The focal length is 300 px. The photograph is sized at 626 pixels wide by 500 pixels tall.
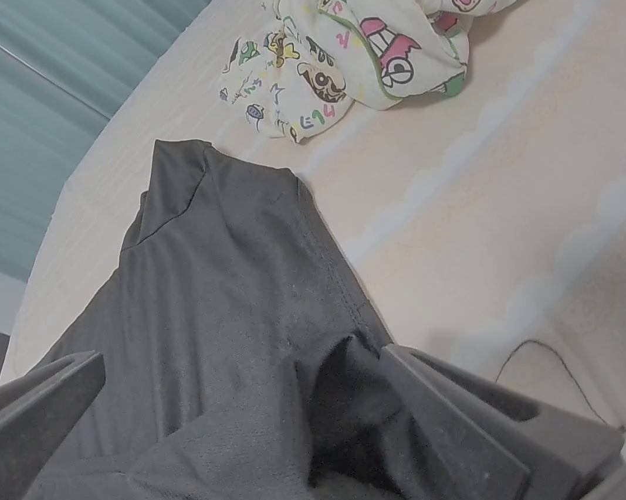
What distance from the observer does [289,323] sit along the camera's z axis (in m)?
0.167

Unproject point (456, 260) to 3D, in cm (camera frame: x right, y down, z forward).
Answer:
(6.6, 0.6, 14.1)

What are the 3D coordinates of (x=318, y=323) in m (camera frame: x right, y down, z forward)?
(0.003, 0.038, 0.160)

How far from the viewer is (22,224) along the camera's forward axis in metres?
1.419

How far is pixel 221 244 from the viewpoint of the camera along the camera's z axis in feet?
0.737

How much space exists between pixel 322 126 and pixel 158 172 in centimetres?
18.6

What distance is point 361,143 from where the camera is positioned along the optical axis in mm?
197

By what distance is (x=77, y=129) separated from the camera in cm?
119.8

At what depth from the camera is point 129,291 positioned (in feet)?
0.889

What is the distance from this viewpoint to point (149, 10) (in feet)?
3.167

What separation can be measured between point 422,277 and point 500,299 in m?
0.037

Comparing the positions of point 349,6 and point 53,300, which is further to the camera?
point 53,300

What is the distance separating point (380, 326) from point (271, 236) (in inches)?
3.36

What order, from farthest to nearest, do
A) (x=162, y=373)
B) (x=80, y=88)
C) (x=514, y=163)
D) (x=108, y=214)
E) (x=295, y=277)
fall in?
(x=80, y=88)
(x=108, y=214)
(x=162, y=373)
(x=295, y=277)
(x=514, y=163)

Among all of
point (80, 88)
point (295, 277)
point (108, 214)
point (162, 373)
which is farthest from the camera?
point (80, 88)

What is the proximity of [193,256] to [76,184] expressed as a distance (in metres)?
0.947

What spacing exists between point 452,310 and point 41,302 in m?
0.807

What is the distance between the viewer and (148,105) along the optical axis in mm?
627

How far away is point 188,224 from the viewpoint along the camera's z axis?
262mm

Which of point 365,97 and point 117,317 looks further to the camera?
point 117,317

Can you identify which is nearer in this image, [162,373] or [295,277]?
[295,277]

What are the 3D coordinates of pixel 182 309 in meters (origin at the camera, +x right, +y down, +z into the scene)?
(-0.098, 0.049, 0.220)

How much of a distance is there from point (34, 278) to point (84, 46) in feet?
3.582
